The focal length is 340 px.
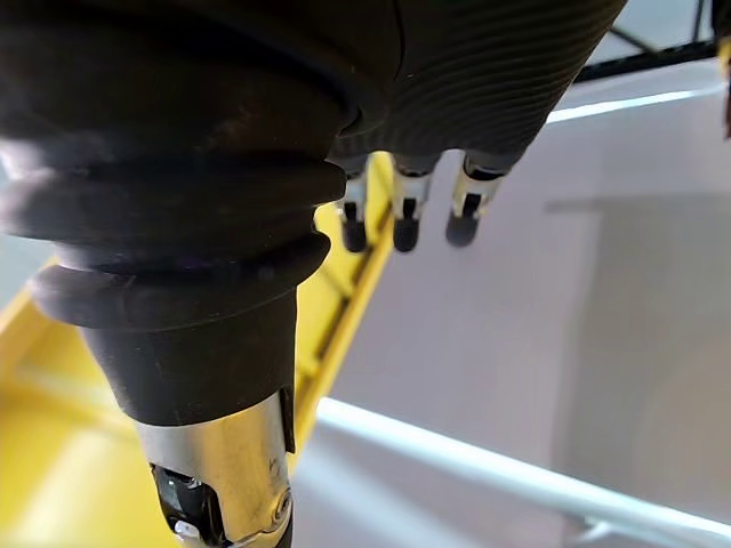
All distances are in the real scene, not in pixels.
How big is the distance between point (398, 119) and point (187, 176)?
0.194 ft

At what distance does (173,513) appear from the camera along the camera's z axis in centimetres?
8.3

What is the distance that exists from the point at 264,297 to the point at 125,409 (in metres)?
0.042

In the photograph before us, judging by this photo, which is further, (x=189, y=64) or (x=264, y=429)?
(x=264, y=429)

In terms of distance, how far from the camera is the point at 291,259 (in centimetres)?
6.7

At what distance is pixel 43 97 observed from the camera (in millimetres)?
39

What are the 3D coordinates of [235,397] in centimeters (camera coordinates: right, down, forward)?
(-2.6, 2.3, 7.4)

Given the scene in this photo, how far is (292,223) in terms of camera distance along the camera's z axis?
0.218 ft

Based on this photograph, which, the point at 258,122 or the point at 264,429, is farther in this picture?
the point at 264,429

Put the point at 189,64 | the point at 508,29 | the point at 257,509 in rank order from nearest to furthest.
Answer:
the point at 189,64 < the point at 508,29 < the point at 257,509

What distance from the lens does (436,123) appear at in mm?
90

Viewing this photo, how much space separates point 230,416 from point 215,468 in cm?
1.4

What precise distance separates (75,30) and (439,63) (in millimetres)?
61

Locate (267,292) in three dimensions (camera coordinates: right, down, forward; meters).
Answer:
(-0.016, 0.001, 0.063)

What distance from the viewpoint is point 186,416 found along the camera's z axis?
72 mm

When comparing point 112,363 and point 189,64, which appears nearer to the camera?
point 189,64

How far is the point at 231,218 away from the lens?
0.054 m

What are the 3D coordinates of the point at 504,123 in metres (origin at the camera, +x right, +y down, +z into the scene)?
(0.039, -0.044, 0.092)

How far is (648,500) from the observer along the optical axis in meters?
0.622

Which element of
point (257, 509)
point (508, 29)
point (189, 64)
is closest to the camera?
point (189, 64)

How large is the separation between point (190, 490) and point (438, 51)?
0.108 m

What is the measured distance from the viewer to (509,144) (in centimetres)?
10.2
